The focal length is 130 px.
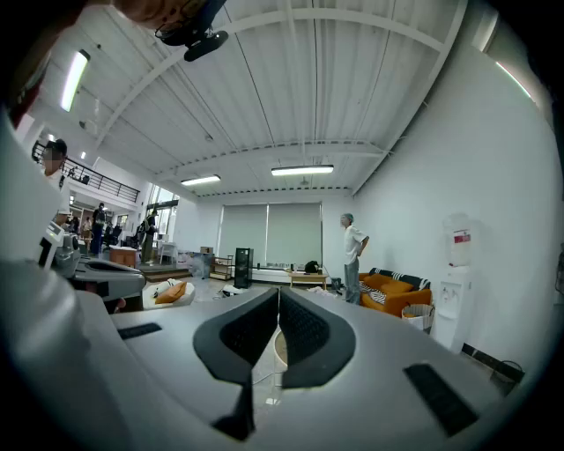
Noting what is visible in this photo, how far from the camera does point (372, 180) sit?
2.631 metres

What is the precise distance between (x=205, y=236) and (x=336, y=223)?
426.2 centimetres

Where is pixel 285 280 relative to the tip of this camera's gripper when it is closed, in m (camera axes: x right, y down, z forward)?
(0.056, 1.508, 3.473)

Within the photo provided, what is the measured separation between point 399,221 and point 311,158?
1.979 metres

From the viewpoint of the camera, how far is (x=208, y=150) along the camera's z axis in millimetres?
2154

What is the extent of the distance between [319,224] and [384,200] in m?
1.971

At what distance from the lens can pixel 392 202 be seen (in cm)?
196.8

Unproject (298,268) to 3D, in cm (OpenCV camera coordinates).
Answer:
(41.4, 126.8, 379.0)

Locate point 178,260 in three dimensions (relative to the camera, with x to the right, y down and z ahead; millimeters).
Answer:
(-3399, 1134, 3553)

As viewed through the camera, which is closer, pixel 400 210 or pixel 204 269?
pixel 400 210

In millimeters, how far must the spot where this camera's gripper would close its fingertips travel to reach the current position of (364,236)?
2136

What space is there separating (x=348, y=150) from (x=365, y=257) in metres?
2.531

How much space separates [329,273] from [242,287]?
2.348 m

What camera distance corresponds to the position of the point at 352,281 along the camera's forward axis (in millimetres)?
1846

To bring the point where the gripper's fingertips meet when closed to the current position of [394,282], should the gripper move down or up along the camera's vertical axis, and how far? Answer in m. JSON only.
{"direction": "down", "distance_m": 0.846}

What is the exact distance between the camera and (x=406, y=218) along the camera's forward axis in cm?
161.6

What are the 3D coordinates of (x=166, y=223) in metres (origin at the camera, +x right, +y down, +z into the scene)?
(-5.319, -0.081, 4.849)

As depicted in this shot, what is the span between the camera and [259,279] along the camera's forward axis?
12.068 ft

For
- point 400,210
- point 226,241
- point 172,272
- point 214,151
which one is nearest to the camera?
point 400,210

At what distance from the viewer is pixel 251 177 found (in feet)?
10.606

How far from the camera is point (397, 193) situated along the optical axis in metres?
1.796

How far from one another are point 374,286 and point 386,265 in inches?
20.04

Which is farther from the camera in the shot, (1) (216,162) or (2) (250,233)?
(2) (250,233)

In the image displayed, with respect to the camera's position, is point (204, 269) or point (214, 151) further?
point (204, 269)

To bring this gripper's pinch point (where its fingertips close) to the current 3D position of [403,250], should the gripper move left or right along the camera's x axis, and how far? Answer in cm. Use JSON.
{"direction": "right", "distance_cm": 188.9}

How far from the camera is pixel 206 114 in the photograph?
1.411 meters

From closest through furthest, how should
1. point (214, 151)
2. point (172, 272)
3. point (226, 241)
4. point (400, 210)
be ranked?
point (400, 210)
point (214, 151)
point (172, 272)
point (226, 241)
